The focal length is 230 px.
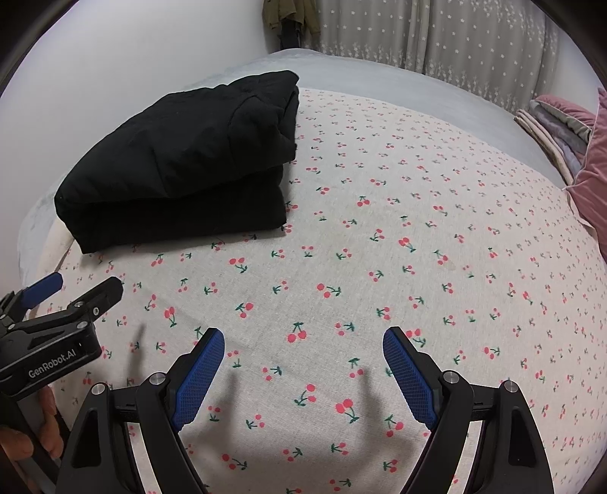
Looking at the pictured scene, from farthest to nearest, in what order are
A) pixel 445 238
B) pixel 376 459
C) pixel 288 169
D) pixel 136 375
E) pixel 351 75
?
1. pixel 351 75
2. pixel 288 169
3. pixel 445 238
4. pixel 136 375
5. pixel 376 459

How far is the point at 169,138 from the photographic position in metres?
0.16

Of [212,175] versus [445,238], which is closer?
[212,175]

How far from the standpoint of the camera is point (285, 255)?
0.20 metres

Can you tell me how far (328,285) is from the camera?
0.604ft

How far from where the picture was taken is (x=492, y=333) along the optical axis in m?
0.15

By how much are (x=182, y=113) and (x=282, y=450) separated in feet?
1.03

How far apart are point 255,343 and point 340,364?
0.06 m

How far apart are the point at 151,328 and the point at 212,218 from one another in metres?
0.11

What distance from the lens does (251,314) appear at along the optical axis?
0.563 ft

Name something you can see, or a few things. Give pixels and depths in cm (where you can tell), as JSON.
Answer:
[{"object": "curtain", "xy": [455, 34]}, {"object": "grey cover", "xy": [379, 80], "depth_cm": 55.2}]

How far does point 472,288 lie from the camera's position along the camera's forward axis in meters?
0.17

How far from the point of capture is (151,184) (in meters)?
0.16

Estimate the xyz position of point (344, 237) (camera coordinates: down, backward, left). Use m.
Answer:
(-0.025, -0.210, -0.038)

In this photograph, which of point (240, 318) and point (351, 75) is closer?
point (240, 318)

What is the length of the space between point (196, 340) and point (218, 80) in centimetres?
82.3

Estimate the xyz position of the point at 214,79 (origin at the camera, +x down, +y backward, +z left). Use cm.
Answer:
(-66.3, -59.1, 31.9)

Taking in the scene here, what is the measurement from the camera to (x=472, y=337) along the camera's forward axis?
15.1cm
